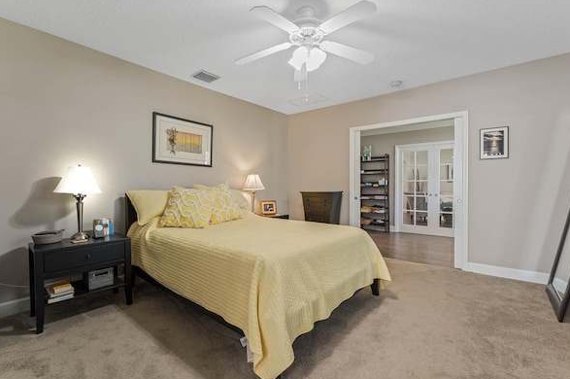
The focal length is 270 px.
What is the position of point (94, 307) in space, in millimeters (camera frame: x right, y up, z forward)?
(-1641, -1016, 2344)

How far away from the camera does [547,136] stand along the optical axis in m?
2.84

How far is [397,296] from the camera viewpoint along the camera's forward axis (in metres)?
2.54

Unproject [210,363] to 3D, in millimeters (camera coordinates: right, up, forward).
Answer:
(-439, -1024, 1597)

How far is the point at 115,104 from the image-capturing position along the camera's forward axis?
2872mm

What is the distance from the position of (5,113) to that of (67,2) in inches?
41.1

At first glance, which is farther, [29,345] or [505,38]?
[505,38]

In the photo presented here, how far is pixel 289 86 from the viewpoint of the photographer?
3713 mm

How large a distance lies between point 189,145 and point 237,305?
8.29 ft

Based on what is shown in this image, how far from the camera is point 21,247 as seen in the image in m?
2.31

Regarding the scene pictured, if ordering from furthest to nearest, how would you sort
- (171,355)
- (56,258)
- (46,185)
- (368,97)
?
(368,97) > (46,185) > (56,258) > (171,355)

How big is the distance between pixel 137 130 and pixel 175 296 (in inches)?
76.0

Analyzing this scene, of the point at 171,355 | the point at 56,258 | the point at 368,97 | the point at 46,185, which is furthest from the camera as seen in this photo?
the point at 368,97

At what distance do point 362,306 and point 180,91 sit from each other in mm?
3218

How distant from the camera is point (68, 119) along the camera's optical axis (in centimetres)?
255

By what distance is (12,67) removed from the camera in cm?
226

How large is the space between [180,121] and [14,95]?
149 centimetres

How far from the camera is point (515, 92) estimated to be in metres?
3.01

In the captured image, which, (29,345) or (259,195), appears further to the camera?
(259,195)

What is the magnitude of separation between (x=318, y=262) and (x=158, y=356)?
1153mm

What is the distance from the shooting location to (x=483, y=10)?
205cm

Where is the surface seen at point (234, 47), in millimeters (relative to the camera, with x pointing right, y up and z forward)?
(-494, 1396, 2635)
